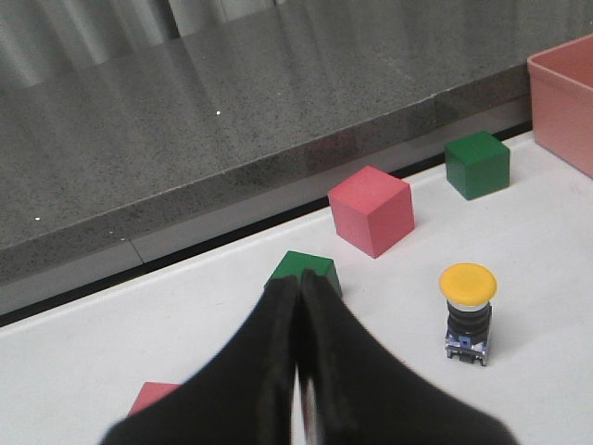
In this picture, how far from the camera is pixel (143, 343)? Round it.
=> 45cm
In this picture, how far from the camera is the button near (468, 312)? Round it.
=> 32cm
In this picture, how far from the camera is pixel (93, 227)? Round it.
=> 47cm
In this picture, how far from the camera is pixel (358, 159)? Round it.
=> 51cm
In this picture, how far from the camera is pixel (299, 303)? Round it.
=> 10cm
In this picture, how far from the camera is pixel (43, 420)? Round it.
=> 40cm
